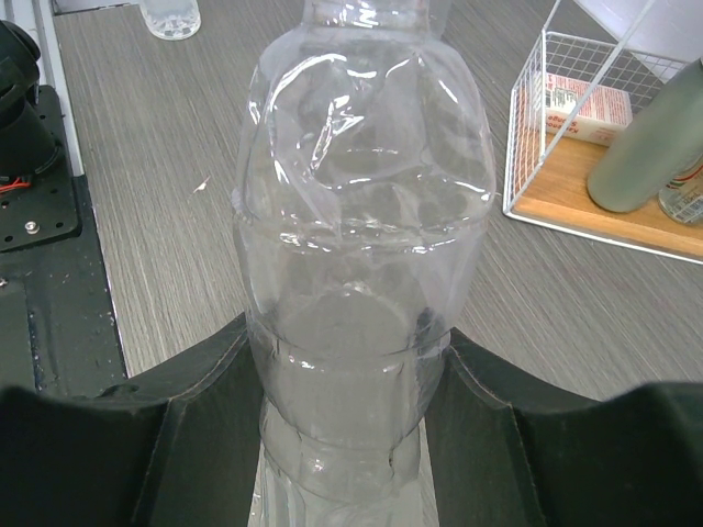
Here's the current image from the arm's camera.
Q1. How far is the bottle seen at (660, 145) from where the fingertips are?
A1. Approx. 14 inches

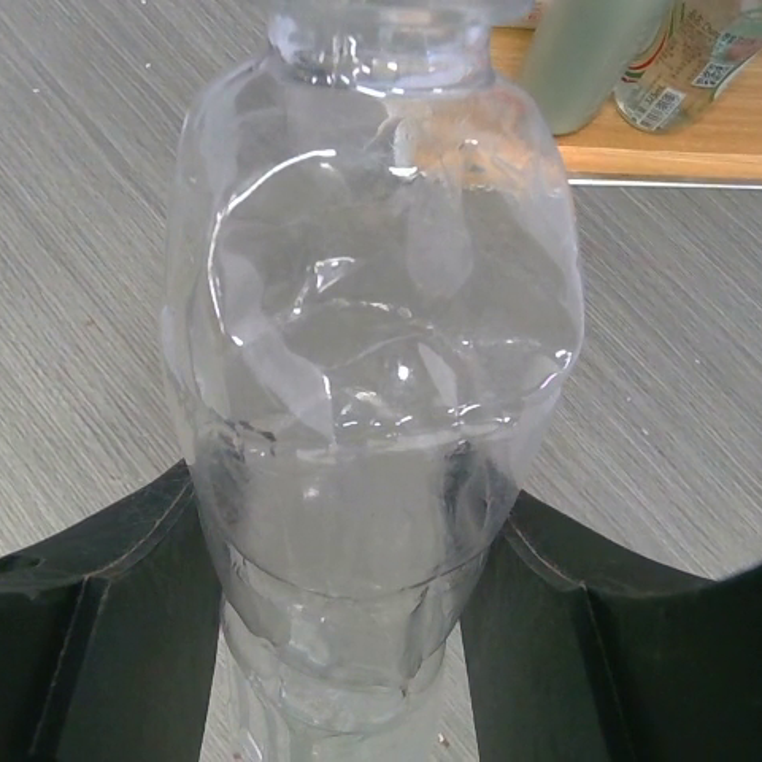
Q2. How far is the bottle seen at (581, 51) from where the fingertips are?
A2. Approx. 13 inches

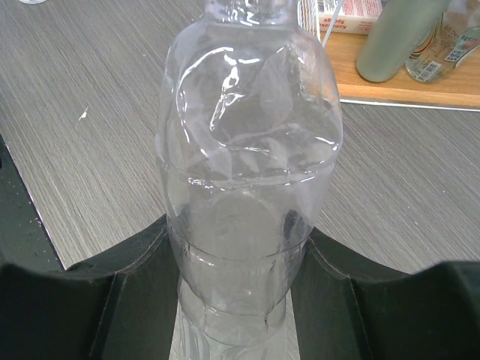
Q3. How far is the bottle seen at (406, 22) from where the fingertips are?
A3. Approx. 13 inches

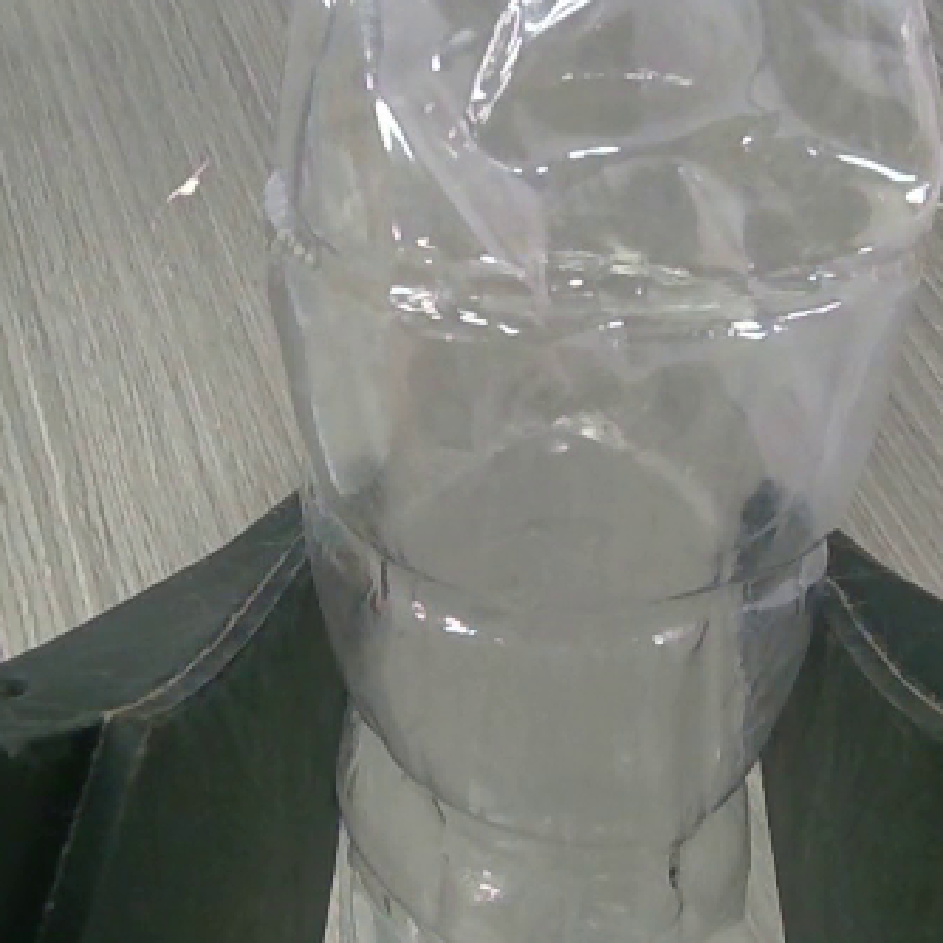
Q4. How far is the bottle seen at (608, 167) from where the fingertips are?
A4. Approx. 3 inches

